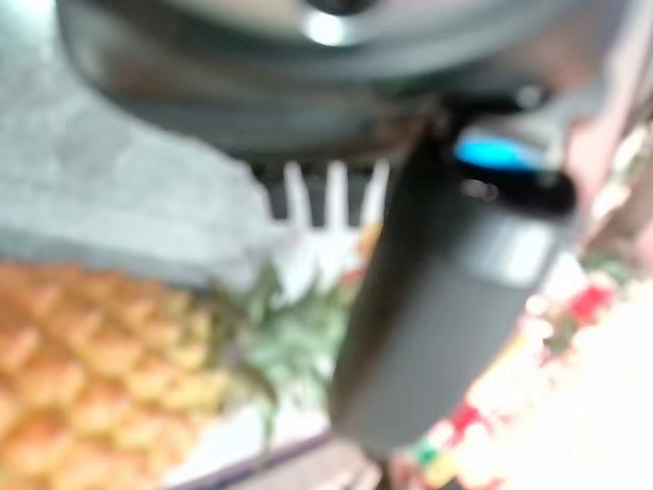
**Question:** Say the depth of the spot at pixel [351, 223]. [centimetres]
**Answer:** 15 cm.

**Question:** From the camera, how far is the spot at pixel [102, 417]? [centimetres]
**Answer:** 9 cm.

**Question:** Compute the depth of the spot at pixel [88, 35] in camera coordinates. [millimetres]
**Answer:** 46 mm.

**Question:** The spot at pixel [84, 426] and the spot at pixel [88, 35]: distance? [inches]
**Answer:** 4 in.

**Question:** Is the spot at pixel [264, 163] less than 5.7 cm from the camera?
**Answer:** No.

